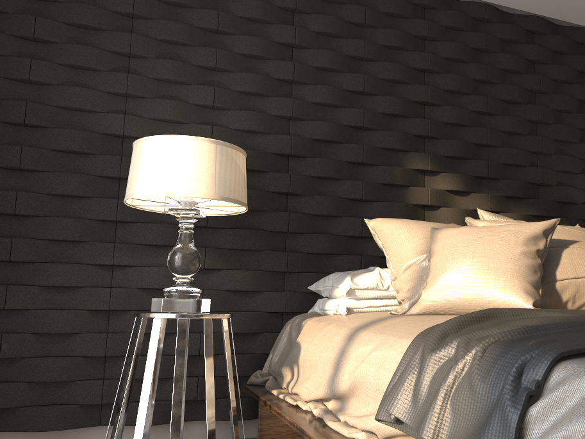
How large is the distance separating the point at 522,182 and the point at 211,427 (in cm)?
231

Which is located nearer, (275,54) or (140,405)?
(140,405)

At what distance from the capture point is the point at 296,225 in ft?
9.38

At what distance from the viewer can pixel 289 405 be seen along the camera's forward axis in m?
2.16

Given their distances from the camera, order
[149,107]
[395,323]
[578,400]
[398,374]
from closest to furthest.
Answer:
[578,400] → [398,374] → [395,323] → [149,107]

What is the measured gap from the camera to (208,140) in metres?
2.09

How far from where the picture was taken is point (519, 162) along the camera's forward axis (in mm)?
3281

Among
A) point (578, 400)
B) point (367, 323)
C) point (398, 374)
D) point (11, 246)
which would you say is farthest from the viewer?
point (11, 246)

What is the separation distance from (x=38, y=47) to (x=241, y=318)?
1538mm

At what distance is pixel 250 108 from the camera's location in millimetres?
2907

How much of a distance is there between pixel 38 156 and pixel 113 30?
692 mm

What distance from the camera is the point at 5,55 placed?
8.58 feet

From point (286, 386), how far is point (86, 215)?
1.17 metres

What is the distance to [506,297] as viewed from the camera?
1.85m

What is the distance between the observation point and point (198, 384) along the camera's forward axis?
8.65 ft

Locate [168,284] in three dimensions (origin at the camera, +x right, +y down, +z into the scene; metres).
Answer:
(-0.57, 0.30, 2.66)

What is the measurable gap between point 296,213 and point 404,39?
1201 mm

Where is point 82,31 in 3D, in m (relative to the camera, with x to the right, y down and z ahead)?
(-0.97, -0.87, 2.73)

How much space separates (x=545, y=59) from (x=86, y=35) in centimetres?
266

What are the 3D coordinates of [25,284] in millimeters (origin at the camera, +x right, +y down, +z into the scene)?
(-1131, 278, 2532)

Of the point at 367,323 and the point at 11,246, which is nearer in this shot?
the point at 367,323

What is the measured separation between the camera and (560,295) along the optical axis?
2.01 metres

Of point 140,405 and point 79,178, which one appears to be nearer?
point 140,405
